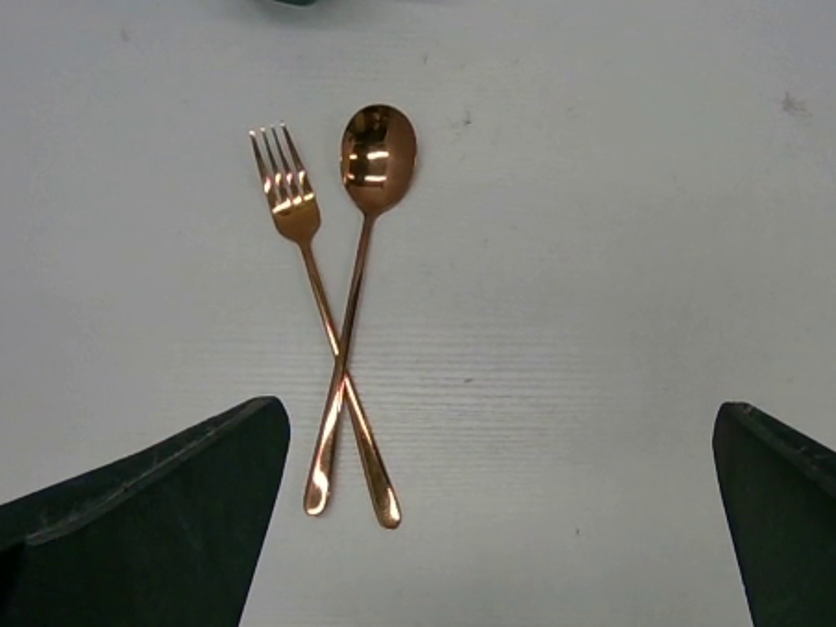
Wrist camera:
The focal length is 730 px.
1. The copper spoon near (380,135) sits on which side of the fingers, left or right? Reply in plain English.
Relative to the end effector, the copper spoon near (380,135) falls on the left.
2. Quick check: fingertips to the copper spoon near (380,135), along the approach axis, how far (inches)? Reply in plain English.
Moving straight along its axis, the tool tip reaches the level of the copper spoon near (380,135) after 8.9 in.
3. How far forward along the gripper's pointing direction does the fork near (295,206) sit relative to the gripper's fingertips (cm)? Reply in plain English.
The axial distance from the jaws to the fork near (295,206) is 20.7 cm.
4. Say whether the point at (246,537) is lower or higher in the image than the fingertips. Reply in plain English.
The point at (246,537) is lower in the image.
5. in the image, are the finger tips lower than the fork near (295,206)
Yes.
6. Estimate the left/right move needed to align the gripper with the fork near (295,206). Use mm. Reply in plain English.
With respect to the gripper tips, the lateral displacement of the fork near (295,206) is 117 mm to the left.
